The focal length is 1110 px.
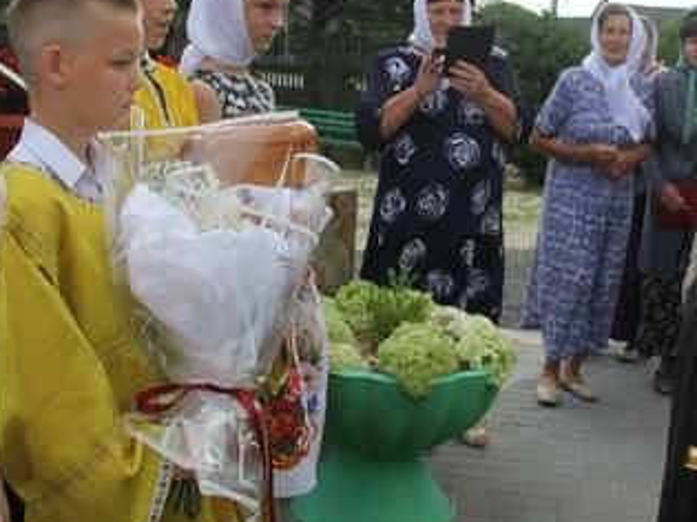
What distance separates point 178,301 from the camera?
79.8 inches

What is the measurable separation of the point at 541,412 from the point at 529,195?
1180 centimetres

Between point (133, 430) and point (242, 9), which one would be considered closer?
point (133, 430)

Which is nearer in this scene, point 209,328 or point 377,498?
point 209,328

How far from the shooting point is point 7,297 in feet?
6.87

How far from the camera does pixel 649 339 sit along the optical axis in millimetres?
6356

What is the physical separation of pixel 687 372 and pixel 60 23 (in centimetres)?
152

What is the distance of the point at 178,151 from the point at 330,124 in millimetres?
18225

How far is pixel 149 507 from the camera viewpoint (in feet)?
7.03

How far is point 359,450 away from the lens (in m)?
4.08

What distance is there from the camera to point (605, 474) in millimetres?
4955

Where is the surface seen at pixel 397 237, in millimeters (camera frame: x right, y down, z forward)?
(215, -102, 4869)

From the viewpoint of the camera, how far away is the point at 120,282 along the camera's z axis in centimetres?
212

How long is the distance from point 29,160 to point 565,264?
3873mm

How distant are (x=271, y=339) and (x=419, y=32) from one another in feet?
9.93

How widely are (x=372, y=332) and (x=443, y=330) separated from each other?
0.30 metres

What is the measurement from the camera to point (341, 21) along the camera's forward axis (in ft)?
78.4

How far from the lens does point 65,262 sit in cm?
221

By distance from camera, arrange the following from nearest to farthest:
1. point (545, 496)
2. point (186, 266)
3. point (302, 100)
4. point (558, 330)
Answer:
point (186, 266), point (545, 496), point (558, 330), point (302, 100)

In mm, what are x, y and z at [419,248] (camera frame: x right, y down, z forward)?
(310, -54, 4846)

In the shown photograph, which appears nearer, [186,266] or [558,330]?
[186,266]

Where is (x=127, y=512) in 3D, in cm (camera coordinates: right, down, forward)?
(-40, 46, 213)

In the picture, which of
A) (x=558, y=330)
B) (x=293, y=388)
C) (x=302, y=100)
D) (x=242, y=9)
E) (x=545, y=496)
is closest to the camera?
(x=293, y=388)
